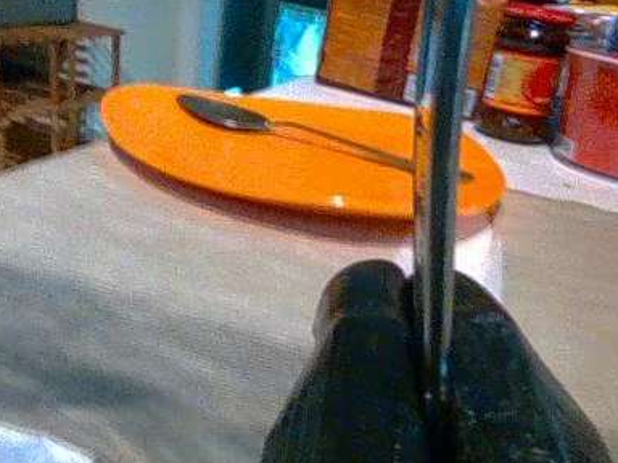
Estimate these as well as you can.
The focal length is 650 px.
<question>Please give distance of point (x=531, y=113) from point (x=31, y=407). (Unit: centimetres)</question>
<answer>43.1 centimetres</answer>
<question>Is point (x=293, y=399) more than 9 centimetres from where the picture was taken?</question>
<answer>no</answer>
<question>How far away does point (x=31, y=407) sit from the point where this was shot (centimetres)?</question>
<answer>26.6 centimetres</answer>
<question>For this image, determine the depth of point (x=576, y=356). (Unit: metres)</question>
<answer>0.224 metres</answer>
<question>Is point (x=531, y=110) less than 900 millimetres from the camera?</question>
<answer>yes</answer>
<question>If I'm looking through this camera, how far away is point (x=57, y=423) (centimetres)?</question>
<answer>26.6 centimetres</answer>
